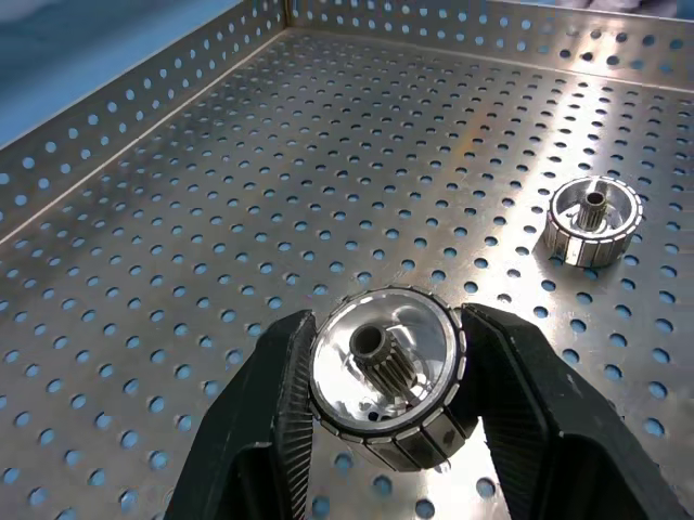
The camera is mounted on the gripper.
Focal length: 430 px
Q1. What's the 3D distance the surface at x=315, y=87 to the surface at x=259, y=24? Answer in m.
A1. 0.102

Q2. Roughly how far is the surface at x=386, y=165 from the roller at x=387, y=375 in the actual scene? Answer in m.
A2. 0.203

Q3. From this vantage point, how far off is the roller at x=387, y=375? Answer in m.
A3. 0.087

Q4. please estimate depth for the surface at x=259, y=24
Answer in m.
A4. 0.380

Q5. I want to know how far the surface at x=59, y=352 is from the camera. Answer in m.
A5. 0.204

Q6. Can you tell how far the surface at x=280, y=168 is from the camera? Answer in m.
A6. 0.276

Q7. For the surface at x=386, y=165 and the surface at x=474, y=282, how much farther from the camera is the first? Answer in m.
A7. 0.059

